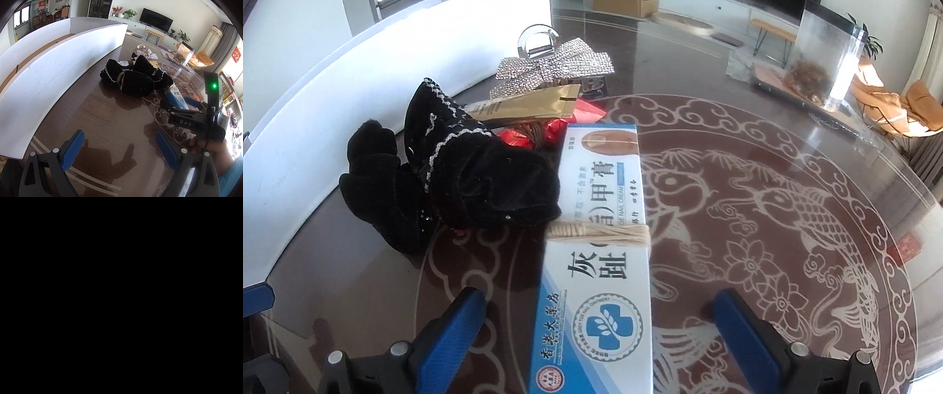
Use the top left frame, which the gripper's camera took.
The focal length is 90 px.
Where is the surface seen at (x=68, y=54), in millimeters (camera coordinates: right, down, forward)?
(-83, -83, 122)

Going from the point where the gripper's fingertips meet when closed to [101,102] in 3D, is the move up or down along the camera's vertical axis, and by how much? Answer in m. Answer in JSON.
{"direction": "up", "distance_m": 0.039}

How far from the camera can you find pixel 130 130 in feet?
0.523

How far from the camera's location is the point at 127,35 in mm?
428

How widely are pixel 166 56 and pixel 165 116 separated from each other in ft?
1.203

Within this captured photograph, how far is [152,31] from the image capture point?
1.845m

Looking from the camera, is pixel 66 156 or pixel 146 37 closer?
pixel 66 156

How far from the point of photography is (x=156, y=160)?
0.456ft

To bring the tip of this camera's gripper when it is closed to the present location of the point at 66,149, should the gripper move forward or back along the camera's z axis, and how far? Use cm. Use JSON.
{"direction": "back", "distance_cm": 6.1}

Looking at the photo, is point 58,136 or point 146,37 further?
point 146,37

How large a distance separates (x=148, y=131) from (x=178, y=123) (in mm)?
58

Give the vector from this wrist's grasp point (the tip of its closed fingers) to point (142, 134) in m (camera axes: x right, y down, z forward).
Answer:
(0.042, 0.019, 0.030)

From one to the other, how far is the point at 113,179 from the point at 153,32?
9.408ft

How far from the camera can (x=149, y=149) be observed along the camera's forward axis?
14.8 centimetres

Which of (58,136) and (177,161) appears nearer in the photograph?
(177,161)

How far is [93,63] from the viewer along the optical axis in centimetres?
22.3

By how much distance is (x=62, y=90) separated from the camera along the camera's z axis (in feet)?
0.516

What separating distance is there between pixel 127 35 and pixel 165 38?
7.714ft

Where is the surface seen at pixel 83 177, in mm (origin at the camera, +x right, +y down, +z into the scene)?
(-54, 110, 103)

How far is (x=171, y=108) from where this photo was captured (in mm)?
167

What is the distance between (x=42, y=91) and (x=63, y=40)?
8.3 centimetres

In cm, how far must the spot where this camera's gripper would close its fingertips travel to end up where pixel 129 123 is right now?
4.1

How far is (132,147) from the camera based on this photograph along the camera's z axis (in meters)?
0.145

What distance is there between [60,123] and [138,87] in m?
0.158

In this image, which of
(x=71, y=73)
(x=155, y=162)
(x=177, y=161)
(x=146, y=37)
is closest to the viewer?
(x=177, y=161)

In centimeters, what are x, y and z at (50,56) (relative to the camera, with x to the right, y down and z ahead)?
(-9.2, -6.6, 8.8)

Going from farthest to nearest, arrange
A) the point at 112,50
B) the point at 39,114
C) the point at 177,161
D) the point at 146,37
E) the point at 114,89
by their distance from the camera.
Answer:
the point at 146,37 > the point at 112,50 > the point at 114,89 > the point at 39,114 > the point at 177,161
